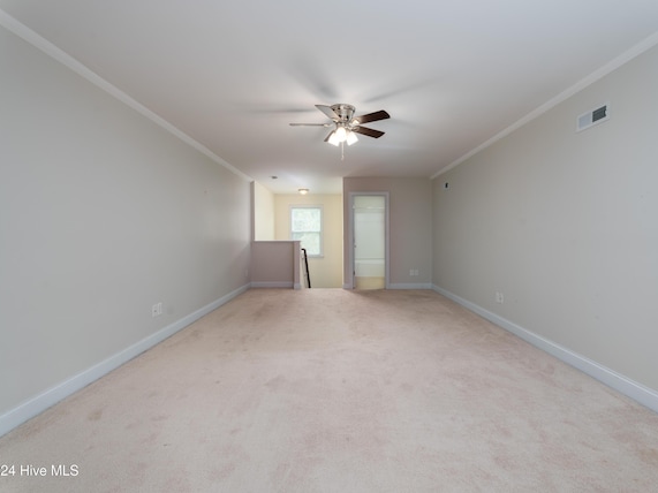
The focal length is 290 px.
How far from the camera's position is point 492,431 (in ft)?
5.34

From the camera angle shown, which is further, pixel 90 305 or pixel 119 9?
pixel 90 305

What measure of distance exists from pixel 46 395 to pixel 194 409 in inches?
37.2

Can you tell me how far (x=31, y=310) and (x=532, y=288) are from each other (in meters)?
4.07

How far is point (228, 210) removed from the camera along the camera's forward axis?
203 inches

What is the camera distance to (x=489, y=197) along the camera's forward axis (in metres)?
3.81

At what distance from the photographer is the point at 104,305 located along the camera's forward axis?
246 centimetres

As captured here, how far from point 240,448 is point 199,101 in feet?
9.16

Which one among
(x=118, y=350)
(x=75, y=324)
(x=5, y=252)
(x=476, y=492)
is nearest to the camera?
(x=476, y=492)

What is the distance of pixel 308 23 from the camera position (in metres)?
1.78

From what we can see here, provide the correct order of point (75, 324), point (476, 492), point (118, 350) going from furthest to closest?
1. point (118, 350)
2. point (75, 324)
3. point (476, 492)

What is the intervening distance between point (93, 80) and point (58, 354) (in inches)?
79.8

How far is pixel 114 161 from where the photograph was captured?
258cm

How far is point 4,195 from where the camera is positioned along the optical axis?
1.76m

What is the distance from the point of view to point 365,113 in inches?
118

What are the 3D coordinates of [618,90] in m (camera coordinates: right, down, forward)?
(2.10, -1.13, 2.03)

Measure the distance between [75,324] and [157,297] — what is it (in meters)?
0.96

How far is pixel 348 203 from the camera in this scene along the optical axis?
6150 millimetres

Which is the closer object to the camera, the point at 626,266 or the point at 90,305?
the point at 626,266

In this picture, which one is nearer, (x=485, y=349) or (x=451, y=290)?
(x=485, y=349)

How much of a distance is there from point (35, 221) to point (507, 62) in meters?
3.37

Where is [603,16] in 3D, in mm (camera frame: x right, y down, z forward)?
(1603, -1341, 1633)

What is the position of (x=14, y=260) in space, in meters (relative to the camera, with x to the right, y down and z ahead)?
(-1.82, 0.08, 1.80)
